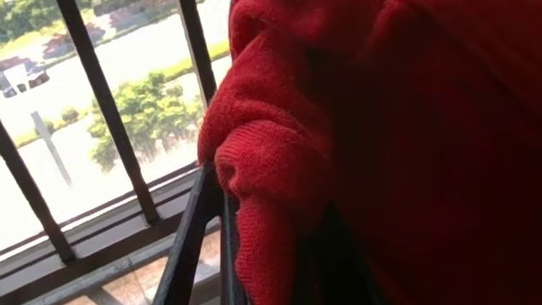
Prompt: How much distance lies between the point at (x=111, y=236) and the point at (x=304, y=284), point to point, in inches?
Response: Looks like 30.1 in.

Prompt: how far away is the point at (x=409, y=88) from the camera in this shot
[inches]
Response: It's 3.8 in away.

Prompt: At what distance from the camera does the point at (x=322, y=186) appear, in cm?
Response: About 8.4 cm from the camera.

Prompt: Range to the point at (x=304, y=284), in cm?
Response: The camera is 8.4 cm from the point at (x=304, y=284).

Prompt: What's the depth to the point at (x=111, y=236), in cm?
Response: Somewhere near 80.6 cm.

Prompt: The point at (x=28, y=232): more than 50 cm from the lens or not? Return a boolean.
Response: True

